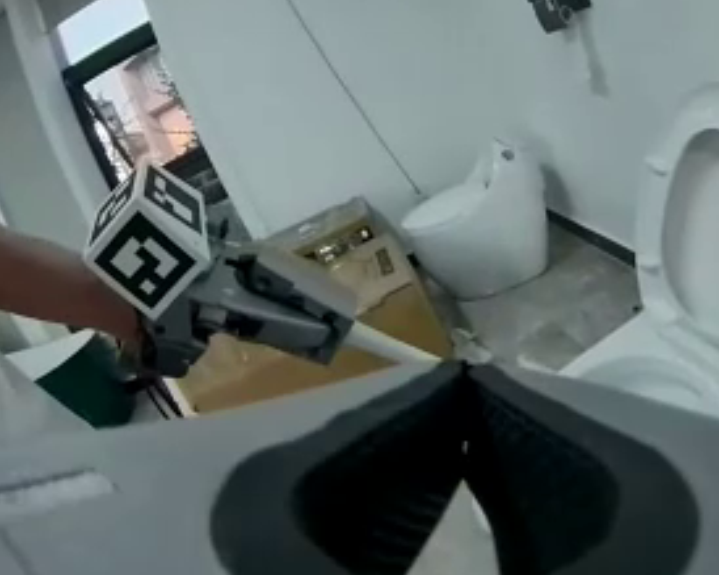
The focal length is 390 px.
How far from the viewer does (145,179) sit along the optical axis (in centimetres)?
26.1

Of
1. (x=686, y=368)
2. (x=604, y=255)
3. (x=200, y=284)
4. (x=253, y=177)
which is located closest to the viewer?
(x=200, y=284)

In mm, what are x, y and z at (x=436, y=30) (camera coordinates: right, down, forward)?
(353, -1309, 1720)

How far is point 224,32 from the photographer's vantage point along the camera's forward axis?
5.762ft

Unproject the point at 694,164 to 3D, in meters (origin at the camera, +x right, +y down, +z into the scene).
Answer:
(0.480, -0.153, 0.423)

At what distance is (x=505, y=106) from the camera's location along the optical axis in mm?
1665

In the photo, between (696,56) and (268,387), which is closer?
(696,56)

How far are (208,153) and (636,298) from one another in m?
2.06

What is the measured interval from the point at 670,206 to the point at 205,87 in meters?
2.09

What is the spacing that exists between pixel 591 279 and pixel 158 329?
150.7 cm

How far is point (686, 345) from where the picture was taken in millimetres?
523

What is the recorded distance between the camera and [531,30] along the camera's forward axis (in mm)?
1094

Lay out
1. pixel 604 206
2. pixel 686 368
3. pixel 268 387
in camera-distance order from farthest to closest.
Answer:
pixel 604 206
pixel 268 387
pixel 686 368

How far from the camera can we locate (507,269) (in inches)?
61.86

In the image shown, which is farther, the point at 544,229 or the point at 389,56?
the point at 389,56

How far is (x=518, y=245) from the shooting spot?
4.923ft

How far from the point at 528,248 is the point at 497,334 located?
14.82 inches

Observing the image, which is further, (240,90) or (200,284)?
(240,90)

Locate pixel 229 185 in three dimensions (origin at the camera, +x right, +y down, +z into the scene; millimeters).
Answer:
(-696, -507, 2067)

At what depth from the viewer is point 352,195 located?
2.09 meters

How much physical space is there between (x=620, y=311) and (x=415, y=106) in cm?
140.3

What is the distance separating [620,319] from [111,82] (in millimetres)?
2924

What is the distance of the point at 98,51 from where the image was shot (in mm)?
2003
